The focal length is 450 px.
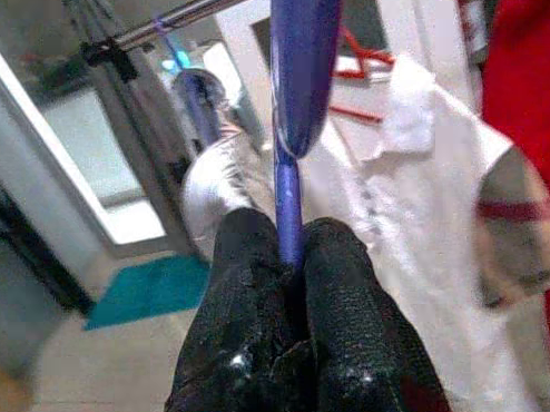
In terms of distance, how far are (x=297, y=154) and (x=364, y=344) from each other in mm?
34

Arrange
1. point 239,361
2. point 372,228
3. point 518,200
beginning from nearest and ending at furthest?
point 239,361, point 518,200, point 372,228

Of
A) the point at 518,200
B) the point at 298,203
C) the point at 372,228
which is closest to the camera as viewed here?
the point at 298,203

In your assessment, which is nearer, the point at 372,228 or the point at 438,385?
the point at 438,385

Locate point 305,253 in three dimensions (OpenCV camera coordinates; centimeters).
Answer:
(0.6, 0.9, 8.5)

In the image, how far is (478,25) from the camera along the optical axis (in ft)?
2.879

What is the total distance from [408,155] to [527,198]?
10.8 cm

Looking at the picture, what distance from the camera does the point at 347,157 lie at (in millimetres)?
506

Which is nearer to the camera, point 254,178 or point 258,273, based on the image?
point 258,273

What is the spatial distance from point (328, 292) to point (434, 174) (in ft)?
1.232

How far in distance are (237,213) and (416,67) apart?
1.095ft

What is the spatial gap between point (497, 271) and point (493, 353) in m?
0.207

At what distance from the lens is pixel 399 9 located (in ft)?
2.559

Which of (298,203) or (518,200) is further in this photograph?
(518,200)

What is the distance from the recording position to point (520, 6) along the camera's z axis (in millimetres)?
468

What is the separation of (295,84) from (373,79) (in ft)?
1.264

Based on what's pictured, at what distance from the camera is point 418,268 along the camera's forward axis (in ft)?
1.744

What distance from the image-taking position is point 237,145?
0.445m

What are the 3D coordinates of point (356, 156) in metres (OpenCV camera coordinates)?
(0.089, -0.054, 0.495)

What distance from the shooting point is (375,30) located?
2.679 ft

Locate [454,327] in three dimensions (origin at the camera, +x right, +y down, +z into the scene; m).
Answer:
(0.220, 0.150, 0.556)

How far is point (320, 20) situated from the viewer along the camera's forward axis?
0.213 feet

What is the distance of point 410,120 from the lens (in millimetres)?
396
